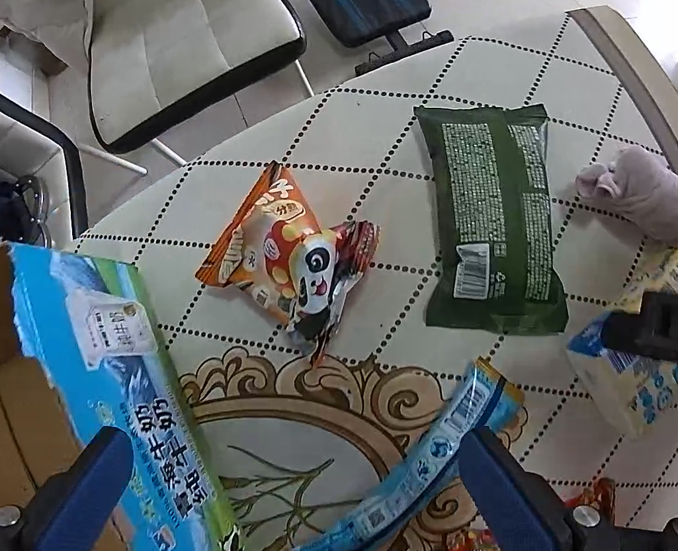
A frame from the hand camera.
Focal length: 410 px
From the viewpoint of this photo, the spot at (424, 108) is 22.7 centimeters away.
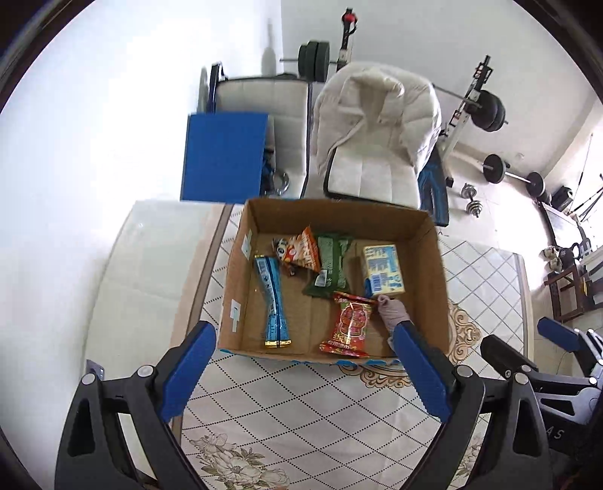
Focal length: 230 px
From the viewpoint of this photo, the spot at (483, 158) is 165.9 centimeters away.
